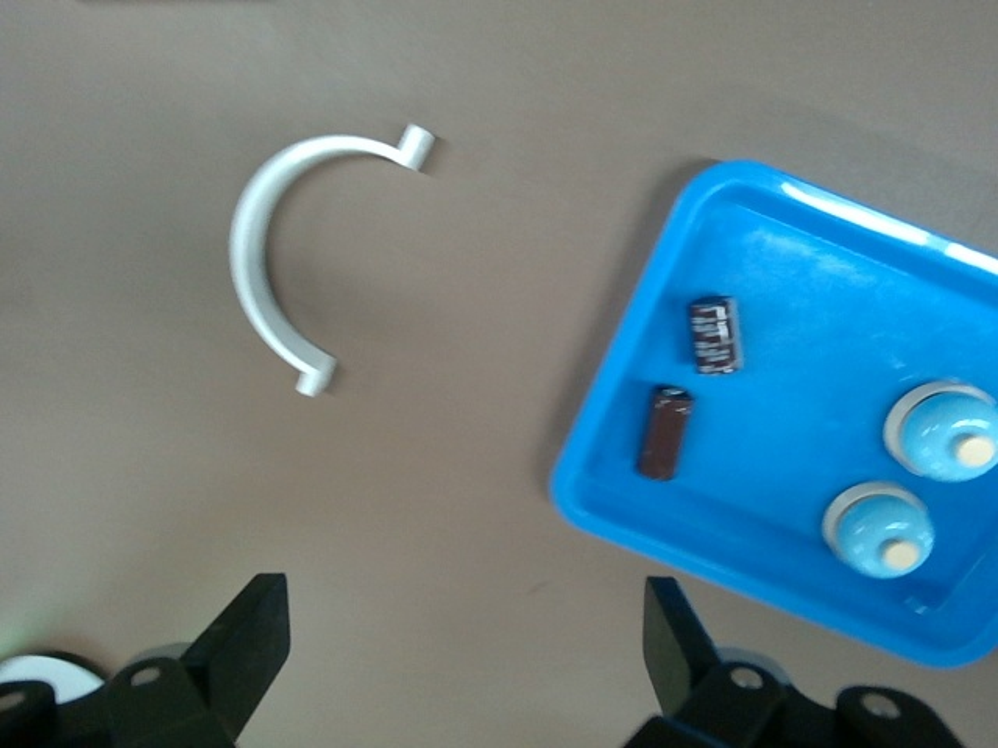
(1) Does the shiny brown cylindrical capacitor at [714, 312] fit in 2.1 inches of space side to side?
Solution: yes
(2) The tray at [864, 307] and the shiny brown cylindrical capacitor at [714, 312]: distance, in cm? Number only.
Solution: 10.5
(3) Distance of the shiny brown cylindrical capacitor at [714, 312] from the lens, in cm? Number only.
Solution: 37.0
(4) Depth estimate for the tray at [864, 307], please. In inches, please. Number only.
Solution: 15.2
